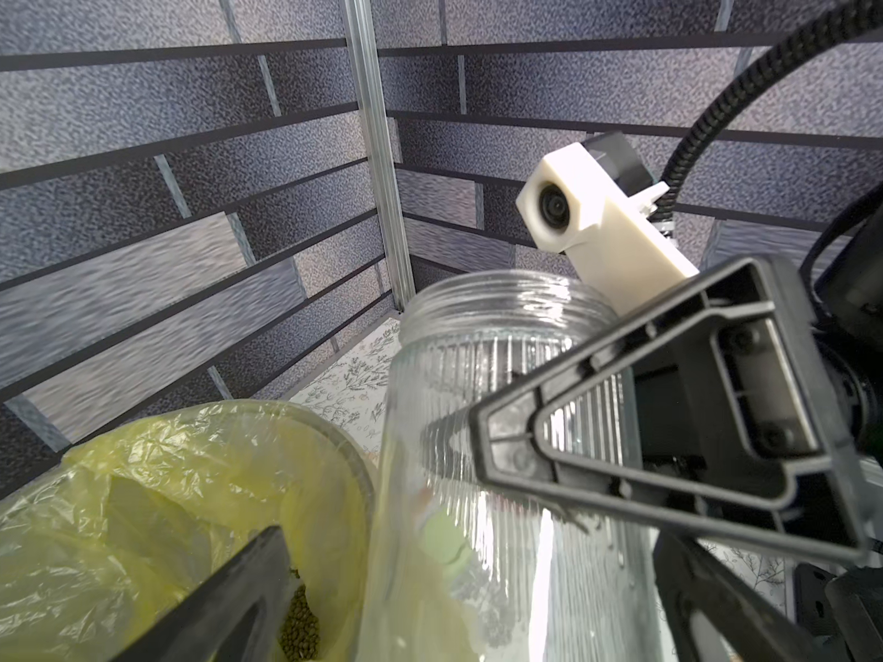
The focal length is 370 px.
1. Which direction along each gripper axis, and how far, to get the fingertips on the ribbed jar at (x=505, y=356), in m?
right by 0.009; up by 0.044; forward by 0.012
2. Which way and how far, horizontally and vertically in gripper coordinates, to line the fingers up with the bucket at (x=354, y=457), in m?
left by 0.069; down by 0.081
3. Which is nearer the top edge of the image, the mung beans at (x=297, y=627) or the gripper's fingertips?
the gripper's fingertips
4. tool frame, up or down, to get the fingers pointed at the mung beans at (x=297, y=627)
down
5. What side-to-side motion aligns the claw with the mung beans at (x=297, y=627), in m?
left by 0.136
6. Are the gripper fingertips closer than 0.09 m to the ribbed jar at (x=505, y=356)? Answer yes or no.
yes
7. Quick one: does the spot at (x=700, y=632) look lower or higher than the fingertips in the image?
lower
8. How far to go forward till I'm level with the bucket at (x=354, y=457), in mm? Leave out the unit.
108
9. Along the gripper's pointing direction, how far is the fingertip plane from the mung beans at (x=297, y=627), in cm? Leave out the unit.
10.4
